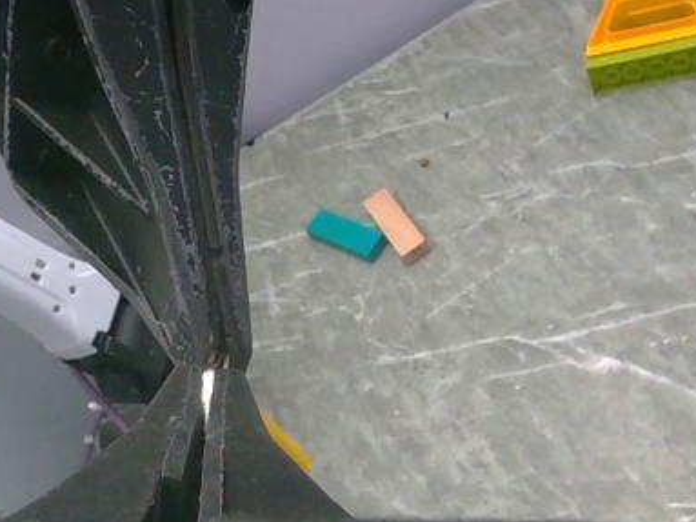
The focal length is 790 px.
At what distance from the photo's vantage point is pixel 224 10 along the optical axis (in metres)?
0.159

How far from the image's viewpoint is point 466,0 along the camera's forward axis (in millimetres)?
836

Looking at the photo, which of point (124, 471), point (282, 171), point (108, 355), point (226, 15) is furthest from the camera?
point (282, 171)

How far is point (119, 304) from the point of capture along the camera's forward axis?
0.567 meters

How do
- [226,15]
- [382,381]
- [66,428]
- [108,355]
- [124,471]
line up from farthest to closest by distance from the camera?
[66,428], [382,381], [108,355], [226,15], [124,471]

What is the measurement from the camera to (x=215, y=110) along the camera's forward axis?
6.28 inches

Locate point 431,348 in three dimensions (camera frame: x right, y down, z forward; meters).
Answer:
(0.062, 0.067, 0.618)

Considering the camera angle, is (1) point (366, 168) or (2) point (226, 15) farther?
(1) point (366, 168)

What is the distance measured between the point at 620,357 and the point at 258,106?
1.511 ft

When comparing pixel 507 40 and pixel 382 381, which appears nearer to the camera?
pixel 382 381

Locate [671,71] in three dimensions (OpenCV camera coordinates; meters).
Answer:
(0.247, -0.146, 0.653)

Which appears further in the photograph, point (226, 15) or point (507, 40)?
point (507, 40)

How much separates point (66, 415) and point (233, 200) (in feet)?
2.134

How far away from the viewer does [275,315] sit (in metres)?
0.699

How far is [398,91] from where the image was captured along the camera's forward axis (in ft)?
2.554

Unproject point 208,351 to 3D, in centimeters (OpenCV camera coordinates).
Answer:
(-2.8, 1.8, 15.5)

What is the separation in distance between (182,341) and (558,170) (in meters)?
0.539

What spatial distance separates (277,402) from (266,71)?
0.357 metres

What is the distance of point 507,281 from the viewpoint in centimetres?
62.2

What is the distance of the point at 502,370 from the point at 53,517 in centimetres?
53.2

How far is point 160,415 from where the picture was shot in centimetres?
11.2

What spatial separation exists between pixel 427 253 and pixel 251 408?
0.553m

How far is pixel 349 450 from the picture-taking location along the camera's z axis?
1.969 ft
